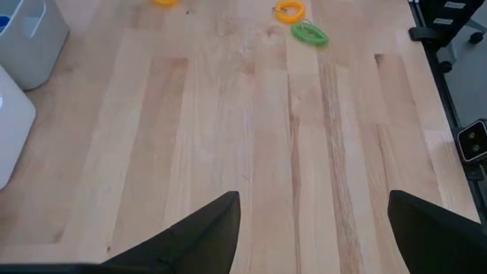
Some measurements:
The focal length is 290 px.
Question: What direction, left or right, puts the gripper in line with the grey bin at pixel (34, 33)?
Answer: left

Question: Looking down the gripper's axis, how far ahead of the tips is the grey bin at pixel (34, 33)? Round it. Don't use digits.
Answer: twenty-five centimetres

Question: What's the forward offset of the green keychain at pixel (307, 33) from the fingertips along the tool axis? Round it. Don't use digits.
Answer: thirty-eight centimetres

